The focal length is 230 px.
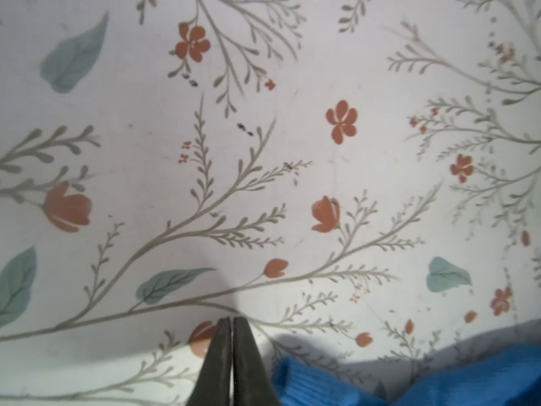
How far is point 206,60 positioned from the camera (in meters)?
0.09

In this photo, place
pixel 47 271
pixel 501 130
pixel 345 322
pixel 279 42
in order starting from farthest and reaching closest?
1. pixel 501 130
2. pixel 345 322
3. pixel 279 42
4. pixel 47 271

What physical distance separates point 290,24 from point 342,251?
0.10 meters

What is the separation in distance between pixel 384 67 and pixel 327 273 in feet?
0.30

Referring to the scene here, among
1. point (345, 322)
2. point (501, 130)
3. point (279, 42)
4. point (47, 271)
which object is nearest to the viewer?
point (47, 271)

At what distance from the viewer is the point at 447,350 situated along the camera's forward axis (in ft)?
0.47

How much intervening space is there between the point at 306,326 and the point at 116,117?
0.385 feet

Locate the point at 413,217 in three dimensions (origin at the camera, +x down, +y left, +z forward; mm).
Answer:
(7, -70, 127)

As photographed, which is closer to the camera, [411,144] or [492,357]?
[411,144]

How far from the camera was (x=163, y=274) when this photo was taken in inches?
3.41

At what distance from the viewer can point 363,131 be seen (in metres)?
0.11

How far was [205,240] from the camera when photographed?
9.1 cm

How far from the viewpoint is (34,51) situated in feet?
0.21

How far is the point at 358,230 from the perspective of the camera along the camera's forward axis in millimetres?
117

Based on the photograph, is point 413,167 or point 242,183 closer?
point 242,183

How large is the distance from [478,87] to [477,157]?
0.109 feet

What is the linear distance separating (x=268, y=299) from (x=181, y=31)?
10.9 centimetres

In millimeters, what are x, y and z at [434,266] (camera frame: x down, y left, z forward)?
(32, -85, 135)

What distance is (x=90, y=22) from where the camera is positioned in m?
0.07

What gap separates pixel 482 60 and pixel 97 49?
177mm

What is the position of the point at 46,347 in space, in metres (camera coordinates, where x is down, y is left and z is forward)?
(0.052, 0.085, 0.074)

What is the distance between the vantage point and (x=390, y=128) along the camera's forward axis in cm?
11.7
